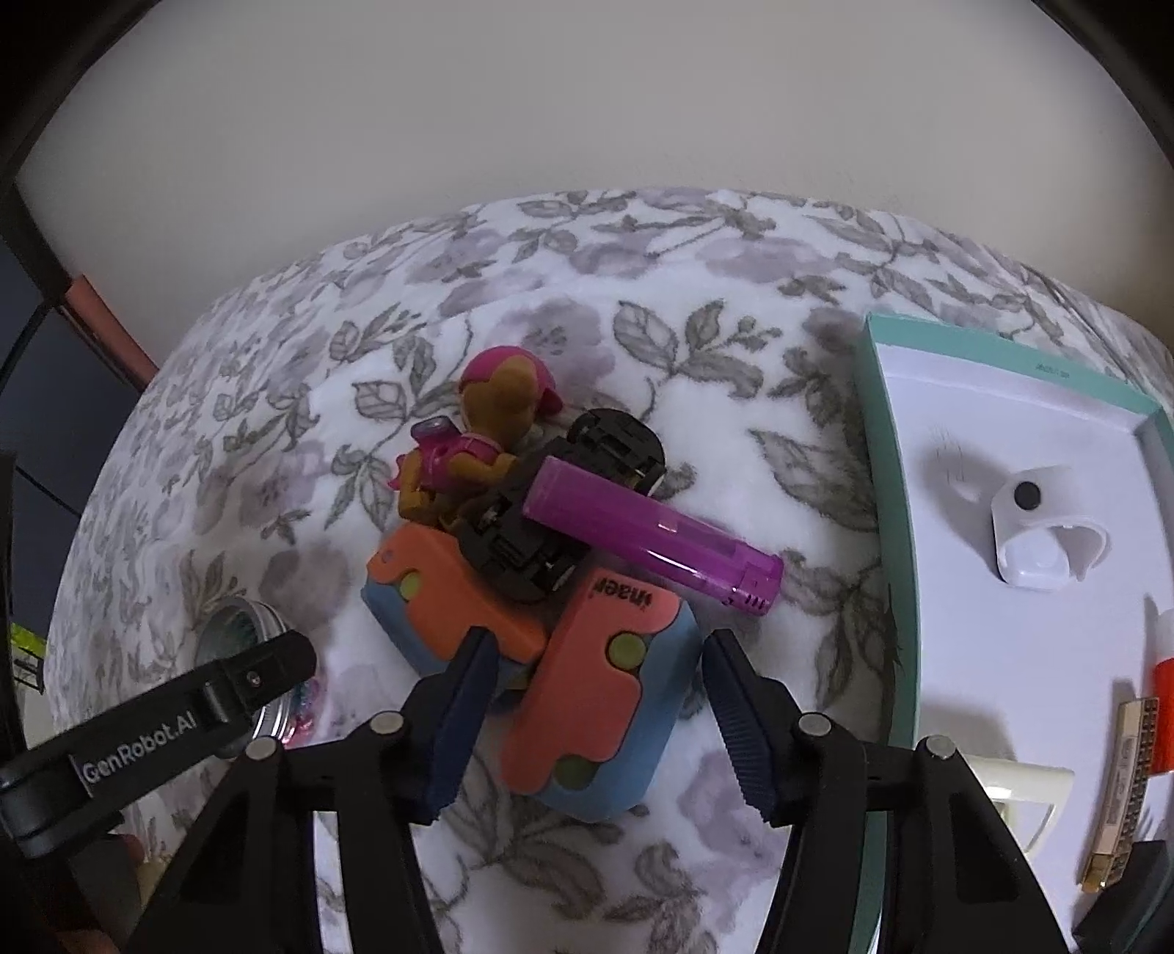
How far does the glossy purple lighter seen at (x=572, y=501) extend at its longest?
A. 0.191 meters B. 0.080 meters C. 0.294 meters D. 0.124 meters
B
would the glossy purple lighter seen at (x=572, y=501) be more than 0.04 meters across
A. No B. Yes
A
Range to the glossy purple lighter seen at (x=572, y=501)?
A. 0.060 meters B. 0.126 meters
B
